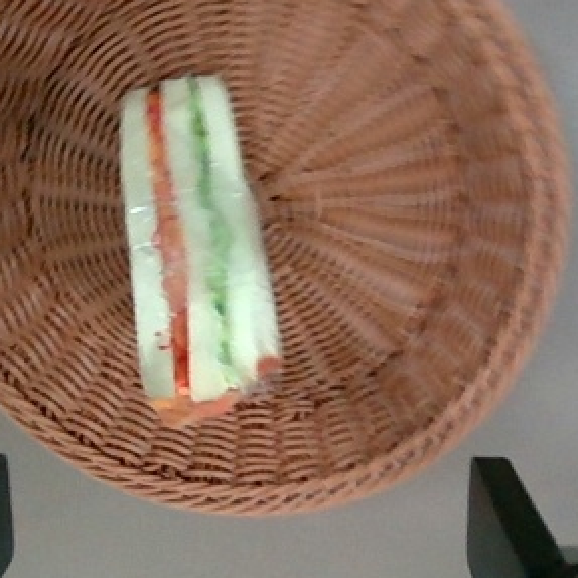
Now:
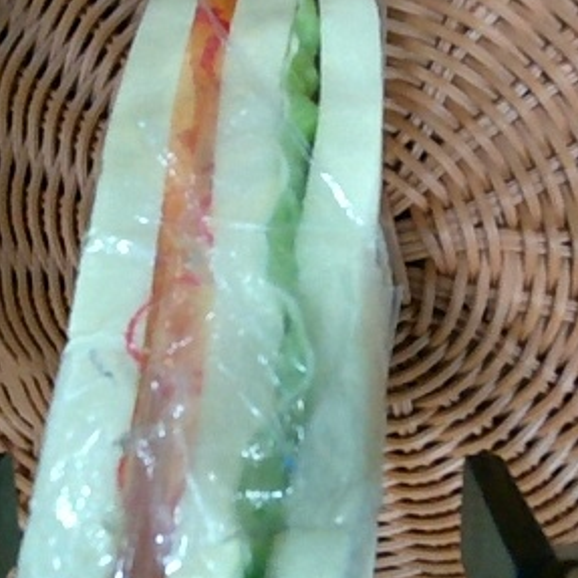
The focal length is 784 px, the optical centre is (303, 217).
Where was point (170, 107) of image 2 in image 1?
[145, 151]
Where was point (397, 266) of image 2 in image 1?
[266, 202]
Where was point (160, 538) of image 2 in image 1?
[184, 303]
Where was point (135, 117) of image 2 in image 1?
[131, 159]
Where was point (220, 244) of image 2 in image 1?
[179, 199]
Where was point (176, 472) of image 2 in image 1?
[183, 279]
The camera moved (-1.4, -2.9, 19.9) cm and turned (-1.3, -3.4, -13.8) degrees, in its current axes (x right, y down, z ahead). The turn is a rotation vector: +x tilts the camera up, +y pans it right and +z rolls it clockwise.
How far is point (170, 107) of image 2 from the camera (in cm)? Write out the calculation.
In image 1: (145, 151)
Lens distortion: small
With the camera's turn undone = (145, 151) rotated by (1.3, 3.4, 13.8) degrees = (214, 104)
Parallax in x = 214 − 170 = 44 px
Pixels from centre = 214 − 303 = -89 px
Depth = (focal length × move right − pixels from centre × move ahead) ÷ parallax = (784 × (-1.4) − (-89) × 19.9) ÷ 44 = (-1097.6 − (-1771.1)) ÷ 44 = 673.5 ÷ 44 = 15.3 cm
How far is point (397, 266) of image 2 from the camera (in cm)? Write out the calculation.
In image 1: (266, 202)
Lens distortion: small
With the camera's turn undone = (266, 202) rotated by (1.3, 3.4, 13.8) degrees = (319, 182)
Parallax in y = 182 − 266 = -84 px
Pixels from centre = 182 − 217 = -35 px
Depth = (focal length × move down − pixels from centre × move ahead) ÷ parallax = (784 × (-2.9) − (-35) × 19.9) ÷ (-84) = (-2273.6 − (-696.5)) ÷ (-84) = -1577.1 ÷ (-84) = 18.8 cm
